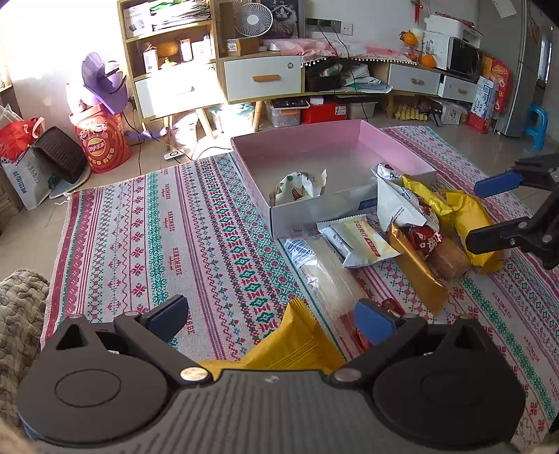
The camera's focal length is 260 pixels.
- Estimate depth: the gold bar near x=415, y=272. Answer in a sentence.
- From where the picture was taken, the gold bar near x=415, y=272 is about 217 mm away.
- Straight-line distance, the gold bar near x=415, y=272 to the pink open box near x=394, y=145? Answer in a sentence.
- Measured point to point, the gold bar near x=415, y=272 and the pink open box near x=394, y=145 are 248 mm apart.
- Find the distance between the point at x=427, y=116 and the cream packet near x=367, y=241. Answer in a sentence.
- Measured point to point, the point at x=427, y=116 and the cream packet near x=367, y=241 are 1780 mm apart.
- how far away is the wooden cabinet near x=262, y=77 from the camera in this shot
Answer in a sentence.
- Along the camera's viewing axis, the wooden cabinet near x=262, y=77 is 1009 mm out.
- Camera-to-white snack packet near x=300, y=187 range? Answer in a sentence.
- The distance from the camera to the white snack packet near x=300, y=187 is 292 mm.
